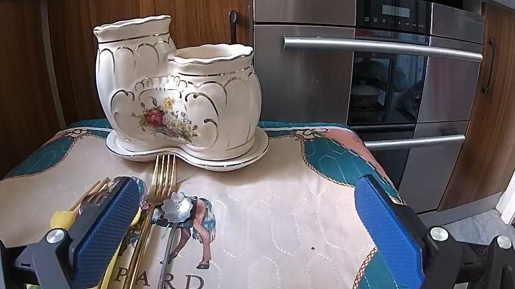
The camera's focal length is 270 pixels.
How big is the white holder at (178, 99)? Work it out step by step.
True size ≈ 14.7 cm
Opposite edges: (168, 15), (189, 164)
Size in pixels = √((189 - 168)² + (164 - 15)²) = 150 px
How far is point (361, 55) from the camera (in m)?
0.49
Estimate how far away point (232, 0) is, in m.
0.46
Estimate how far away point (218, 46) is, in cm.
28.0
